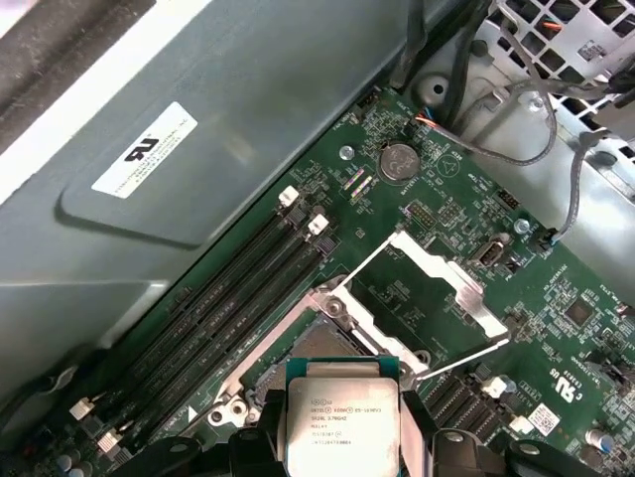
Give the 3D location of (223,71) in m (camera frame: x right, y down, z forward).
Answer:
(-0.024, -0.045, 0.101)

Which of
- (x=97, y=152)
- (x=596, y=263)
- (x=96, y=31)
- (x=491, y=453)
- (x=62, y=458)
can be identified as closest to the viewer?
(x=96, y=31)

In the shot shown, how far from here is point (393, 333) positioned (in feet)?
0.670

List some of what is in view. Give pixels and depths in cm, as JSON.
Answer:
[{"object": "cpu cover", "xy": [446, 269], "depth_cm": 15.1}]

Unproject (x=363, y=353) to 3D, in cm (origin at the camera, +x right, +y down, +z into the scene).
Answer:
(2.4, 5.5, 20.0)

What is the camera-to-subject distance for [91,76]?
0.198 feet

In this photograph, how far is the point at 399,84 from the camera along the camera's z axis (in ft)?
0.677

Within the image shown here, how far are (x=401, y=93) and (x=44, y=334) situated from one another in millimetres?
212

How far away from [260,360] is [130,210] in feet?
0.372

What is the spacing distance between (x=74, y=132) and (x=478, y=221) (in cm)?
19.3

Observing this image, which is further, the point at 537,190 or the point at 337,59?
the point at 537,190

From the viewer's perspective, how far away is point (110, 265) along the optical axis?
13.7cm

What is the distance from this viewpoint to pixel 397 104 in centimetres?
21.5

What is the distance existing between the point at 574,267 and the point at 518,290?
0.033 meters

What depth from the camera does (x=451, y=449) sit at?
104mm

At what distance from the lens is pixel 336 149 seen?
213mm

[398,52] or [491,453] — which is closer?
[491,453]

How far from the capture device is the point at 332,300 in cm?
19.8
